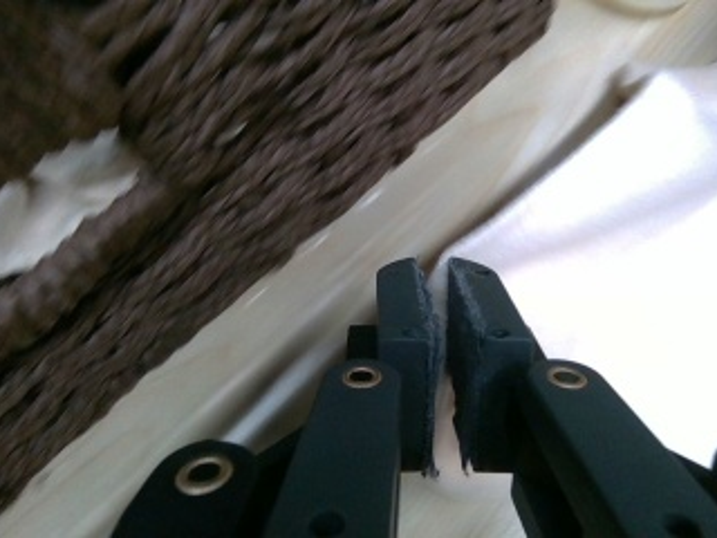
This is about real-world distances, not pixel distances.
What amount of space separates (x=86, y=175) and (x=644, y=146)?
161 millimetres

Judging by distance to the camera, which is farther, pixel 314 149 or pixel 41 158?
pixel 314 149

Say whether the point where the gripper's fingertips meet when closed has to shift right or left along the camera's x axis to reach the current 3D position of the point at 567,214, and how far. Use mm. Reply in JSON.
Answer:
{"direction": "right", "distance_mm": 50}

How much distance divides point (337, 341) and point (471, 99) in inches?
3.96

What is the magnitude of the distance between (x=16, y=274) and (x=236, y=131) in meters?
0.047

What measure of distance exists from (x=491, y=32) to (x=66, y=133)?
131 mm

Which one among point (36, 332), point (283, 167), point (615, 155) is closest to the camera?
point (36, 332)

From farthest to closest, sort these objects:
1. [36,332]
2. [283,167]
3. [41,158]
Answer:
[283,167] > [36,332] > [41,158]

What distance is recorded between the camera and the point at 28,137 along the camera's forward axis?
0.067 m

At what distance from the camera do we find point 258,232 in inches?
5.32

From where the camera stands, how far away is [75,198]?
0.085m

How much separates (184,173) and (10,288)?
35mm

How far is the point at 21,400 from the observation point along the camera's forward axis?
0.114 metres

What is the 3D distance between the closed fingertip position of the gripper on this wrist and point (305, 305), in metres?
0.050

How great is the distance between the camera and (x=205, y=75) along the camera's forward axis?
8.3 cm

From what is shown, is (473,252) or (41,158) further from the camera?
(473,252)

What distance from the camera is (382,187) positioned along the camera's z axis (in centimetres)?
16.5

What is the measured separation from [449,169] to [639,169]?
63 millimetres

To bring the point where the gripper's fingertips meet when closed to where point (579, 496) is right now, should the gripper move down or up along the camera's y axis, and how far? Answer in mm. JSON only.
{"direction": "down", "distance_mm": 18}

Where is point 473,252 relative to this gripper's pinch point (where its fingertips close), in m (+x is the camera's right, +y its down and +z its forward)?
(0.018, -0.013, 0.034)

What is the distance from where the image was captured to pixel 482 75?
6.43 inches

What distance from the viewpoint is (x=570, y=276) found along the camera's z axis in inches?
5.53

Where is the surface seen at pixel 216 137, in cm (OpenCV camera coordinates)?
(-2.7, -2.5, 9.5)

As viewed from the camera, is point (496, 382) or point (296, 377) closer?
point (496, 382)

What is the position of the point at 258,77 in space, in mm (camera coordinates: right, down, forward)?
(-19, -37, 95)

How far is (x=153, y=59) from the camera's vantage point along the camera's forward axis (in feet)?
0.242

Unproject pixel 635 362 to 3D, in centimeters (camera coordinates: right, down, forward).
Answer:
(7.4, 2.5, 12.4)
